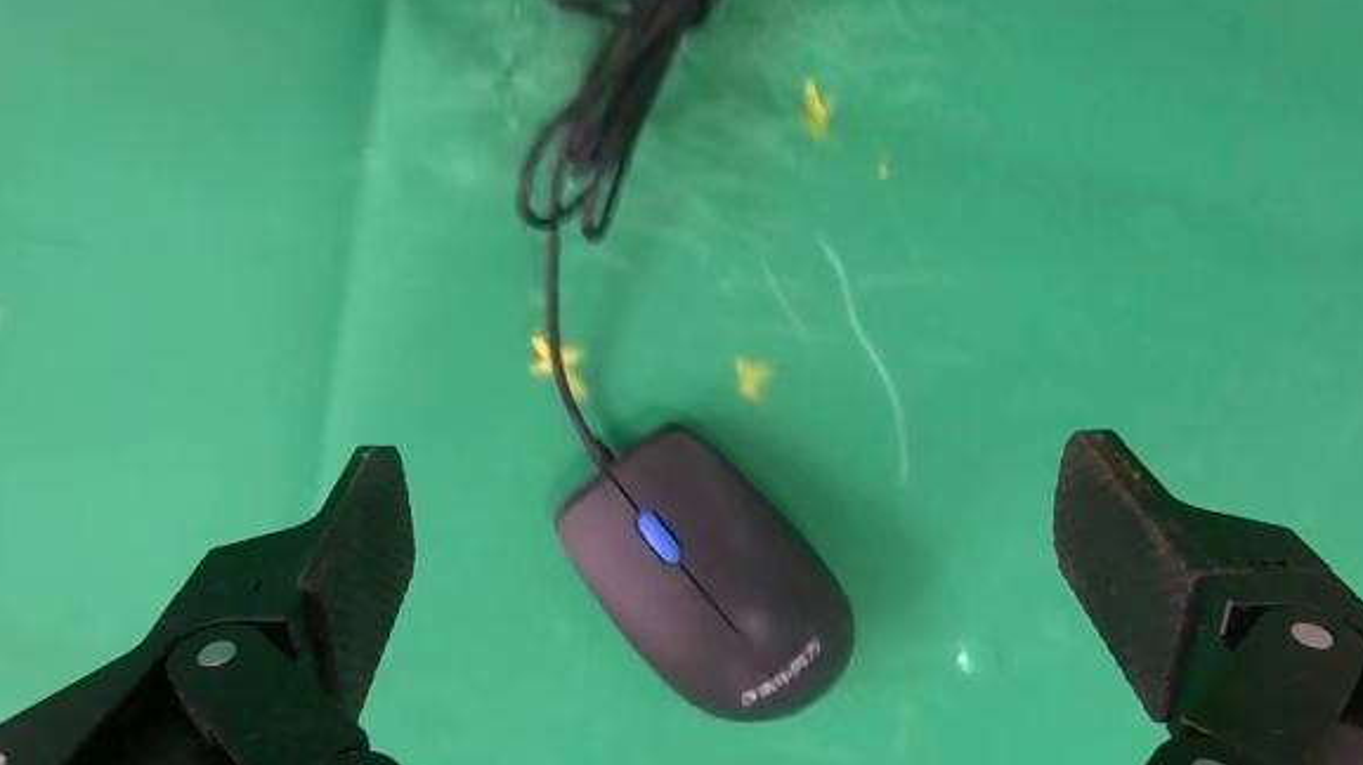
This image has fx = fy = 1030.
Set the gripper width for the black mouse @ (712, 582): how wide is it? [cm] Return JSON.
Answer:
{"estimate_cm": 5.7}
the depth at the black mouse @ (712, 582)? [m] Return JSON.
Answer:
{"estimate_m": 0.295}
